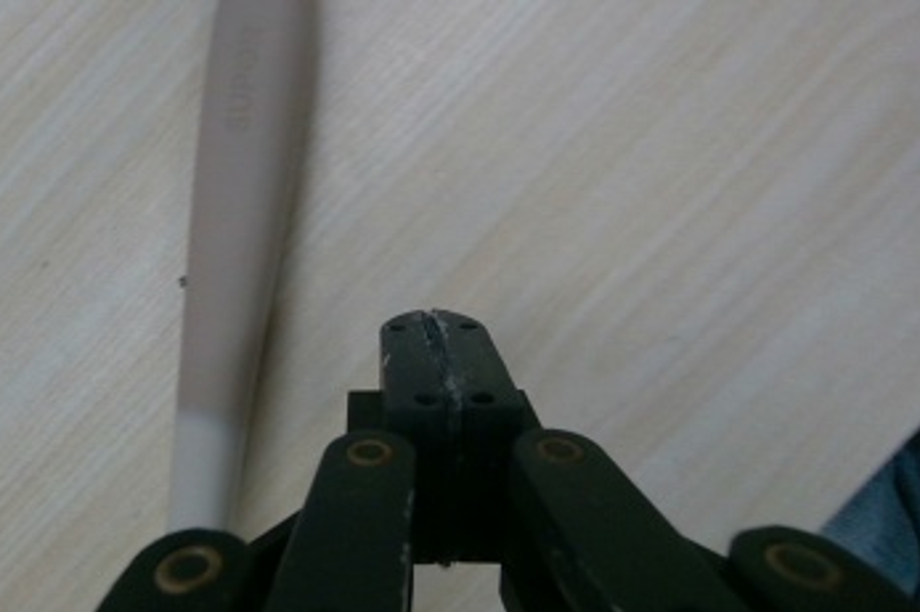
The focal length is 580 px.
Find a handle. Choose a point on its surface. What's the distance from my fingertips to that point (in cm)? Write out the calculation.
Where the fingertips would meet: pixel (431, 356), depth ≈ 11.4 cm
Handle: pixel (234, 200), depth ≈ 13.6 cm
Ahead = object depth - fingertip depth = 13.6 - 11.4 = 2.2 cm
Right of the fingertips ≈ -4.4 cm
Down from the fingertips ≈ -3.5 cm
Straight-line distance = √(ahead² + right² + down²) = √(2.2² + (-4.4)² + (-3.5)²) = 6.0 cm
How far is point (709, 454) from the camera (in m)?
0.14
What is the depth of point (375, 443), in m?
0.07
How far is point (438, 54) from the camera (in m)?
0.15
